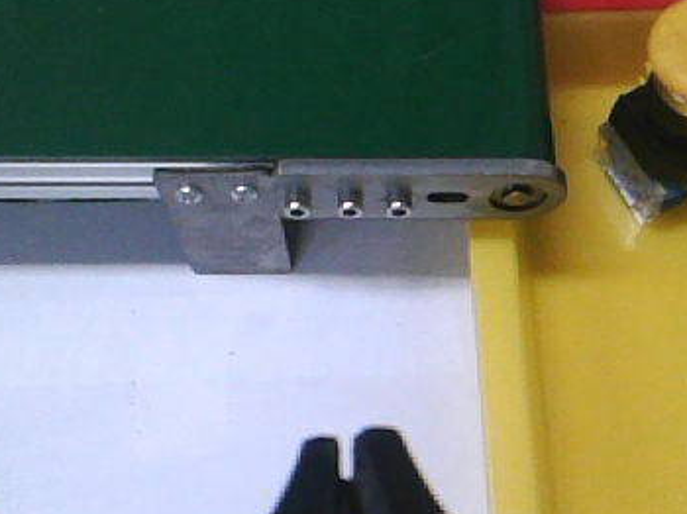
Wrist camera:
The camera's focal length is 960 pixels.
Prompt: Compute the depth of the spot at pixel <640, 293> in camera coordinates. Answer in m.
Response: 0.317m

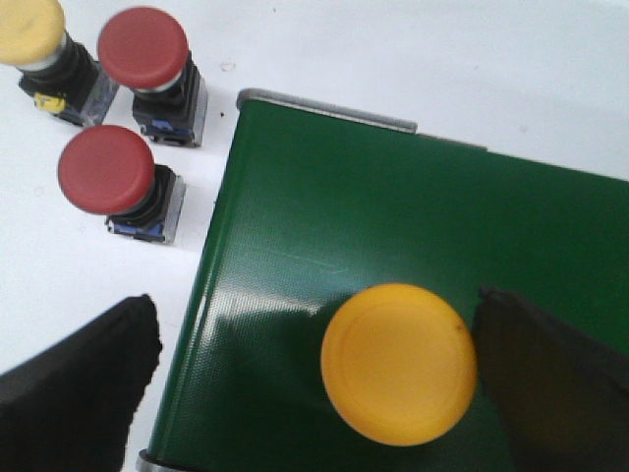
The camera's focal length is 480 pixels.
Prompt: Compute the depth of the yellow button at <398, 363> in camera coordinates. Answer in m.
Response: 0.118m

